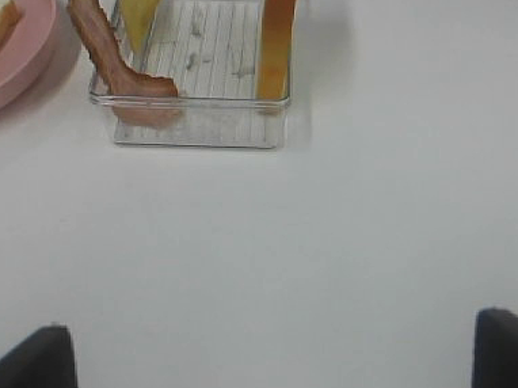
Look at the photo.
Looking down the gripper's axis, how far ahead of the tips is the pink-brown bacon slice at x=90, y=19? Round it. Approximately 14 in
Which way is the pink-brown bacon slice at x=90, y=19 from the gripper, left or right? Left
